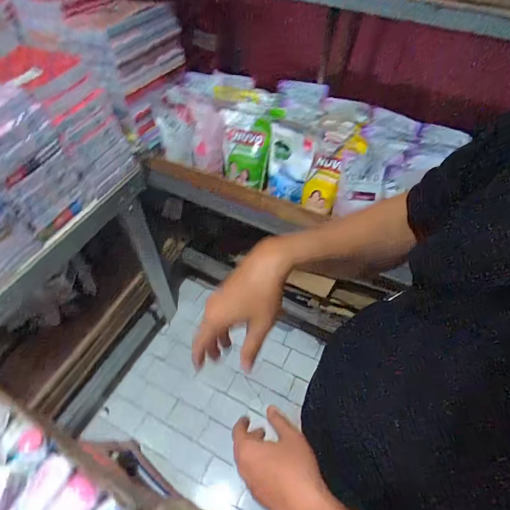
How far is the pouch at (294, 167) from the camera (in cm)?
84.5
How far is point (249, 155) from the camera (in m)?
0.870
